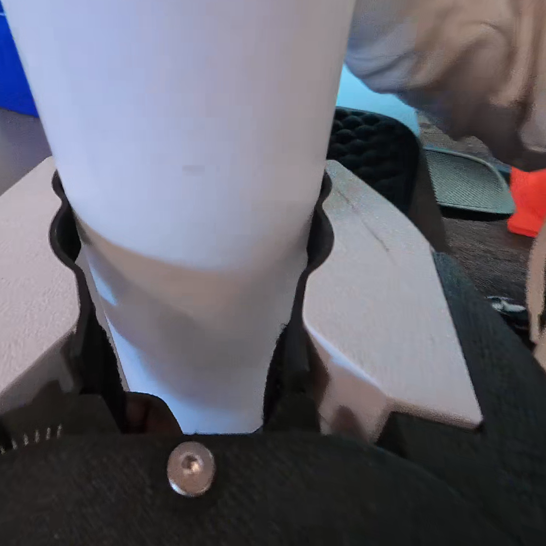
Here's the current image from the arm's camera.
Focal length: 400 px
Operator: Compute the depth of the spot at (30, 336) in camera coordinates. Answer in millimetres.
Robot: 67 mm
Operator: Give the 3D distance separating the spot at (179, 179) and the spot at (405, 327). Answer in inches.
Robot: 2 in
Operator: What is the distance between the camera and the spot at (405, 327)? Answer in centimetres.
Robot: 8 cm
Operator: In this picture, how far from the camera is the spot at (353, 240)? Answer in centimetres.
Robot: 10 cm
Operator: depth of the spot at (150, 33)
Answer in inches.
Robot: 2 in
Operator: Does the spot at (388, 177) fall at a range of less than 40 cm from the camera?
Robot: yes
